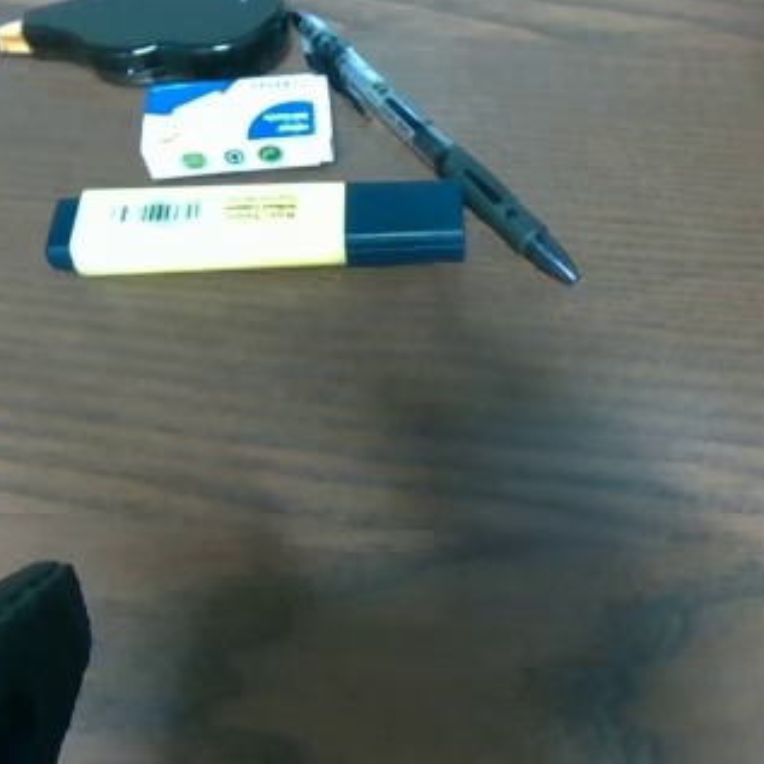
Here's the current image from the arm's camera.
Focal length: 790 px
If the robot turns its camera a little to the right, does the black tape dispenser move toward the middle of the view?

no

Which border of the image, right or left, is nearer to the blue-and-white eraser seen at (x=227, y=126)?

left

